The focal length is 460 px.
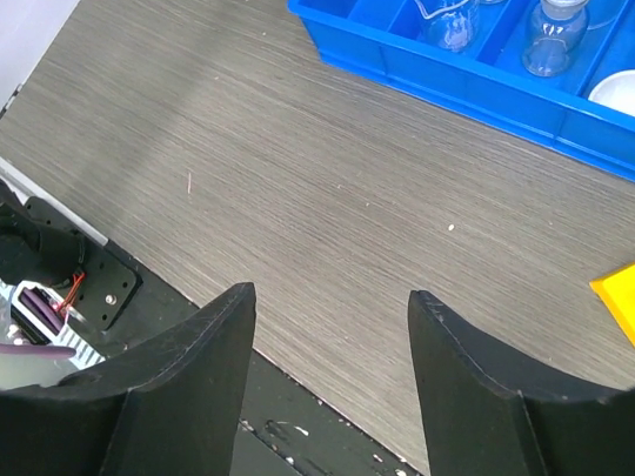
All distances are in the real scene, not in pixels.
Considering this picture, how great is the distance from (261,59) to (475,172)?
0.876 feet

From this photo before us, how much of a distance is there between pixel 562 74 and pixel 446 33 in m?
0.110

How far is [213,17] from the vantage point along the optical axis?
1.804 ft

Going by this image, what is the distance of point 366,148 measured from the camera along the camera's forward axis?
44.8 centimetres

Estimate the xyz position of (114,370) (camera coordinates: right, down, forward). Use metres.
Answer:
(-0.035, 0.023, 0.081)

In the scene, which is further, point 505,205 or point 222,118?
point 222,118

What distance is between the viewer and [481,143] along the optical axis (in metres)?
0.412

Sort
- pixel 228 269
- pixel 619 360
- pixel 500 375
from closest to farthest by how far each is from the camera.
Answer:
pixel 500 375 → pixel 619 360 → pixel 228 269

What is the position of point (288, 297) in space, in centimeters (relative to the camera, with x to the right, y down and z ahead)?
(-2.7, 5.7, 43.8)

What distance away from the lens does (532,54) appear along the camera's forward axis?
387 millimetres

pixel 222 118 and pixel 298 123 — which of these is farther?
pixel 222 118

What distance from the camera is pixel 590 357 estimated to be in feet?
1.135

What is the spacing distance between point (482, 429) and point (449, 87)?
36.8 cm

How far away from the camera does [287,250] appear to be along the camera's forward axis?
0.449 meters

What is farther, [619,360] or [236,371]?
[619,360]

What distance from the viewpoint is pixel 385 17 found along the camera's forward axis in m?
0.472

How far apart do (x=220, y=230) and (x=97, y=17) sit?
0.365 meters

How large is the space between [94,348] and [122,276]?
0.265ft

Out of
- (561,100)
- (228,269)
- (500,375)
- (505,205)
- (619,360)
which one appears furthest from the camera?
(228,269)

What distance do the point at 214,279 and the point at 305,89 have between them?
8.56 inches

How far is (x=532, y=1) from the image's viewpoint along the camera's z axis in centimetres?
42.2

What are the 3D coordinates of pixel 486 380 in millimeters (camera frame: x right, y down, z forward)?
(28, 23, 74)

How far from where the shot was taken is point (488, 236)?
392mm
